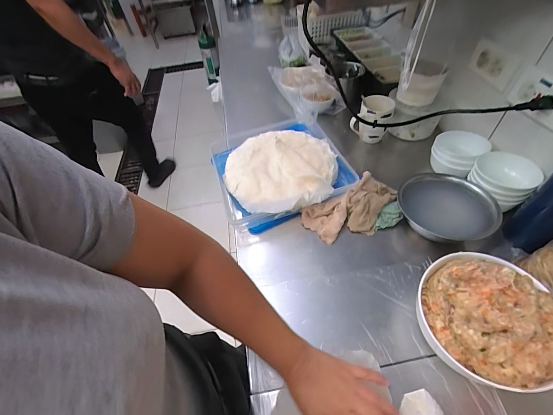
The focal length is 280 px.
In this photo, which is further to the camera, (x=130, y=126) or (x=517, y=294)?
(x=130, y=126)

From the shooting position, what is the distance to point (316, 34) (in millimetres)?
988

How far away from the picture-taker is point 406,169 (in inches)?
32.75

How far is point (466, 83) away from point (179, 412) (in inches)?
30.08

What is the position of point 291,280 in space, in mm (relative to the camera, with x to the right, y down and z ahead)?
(28, 139, 522)

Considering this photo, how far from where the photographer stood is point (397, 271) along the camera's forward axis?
1.655 feet

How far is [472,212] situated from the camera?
501mm

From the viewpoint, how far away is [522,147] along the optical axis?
0.541 meters

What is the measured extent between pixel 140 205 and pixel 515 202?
2.055 feet

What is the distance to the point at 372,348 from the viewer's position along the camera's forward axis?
436 millimetres

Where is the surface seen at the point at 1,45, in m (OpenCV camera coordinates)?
(-1.067, -0.629, 1.070)

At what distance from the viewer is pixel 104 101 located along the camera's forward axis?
1296mm

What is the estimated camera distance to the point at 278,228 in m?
0.611

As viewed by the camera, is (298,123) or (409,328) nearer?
(409,328)

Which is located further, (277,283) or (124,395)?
(277,283)

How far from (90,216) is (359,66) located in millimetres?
778

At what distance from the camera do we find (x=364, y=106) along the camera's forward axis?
2.237ft

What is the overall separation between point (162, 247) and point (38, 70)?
1.311 metres

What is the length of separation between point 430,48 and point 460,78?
200 millimetres

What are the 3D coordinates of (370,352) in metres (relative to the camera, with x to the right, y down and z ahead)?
(0.147, 0.227, 0.432)

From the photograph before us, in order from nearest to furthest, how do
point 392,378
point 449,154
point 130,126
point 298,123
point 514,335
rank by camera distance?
point 514,335
point 392,378
point 449,154
point 298,123
point 130,126

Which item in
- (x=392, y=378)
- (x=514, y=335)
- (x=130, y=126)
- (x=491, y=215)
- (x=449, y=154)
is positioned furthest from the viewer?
(x=130, y=126)

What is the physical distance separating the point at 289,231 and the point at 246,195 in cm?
12.2
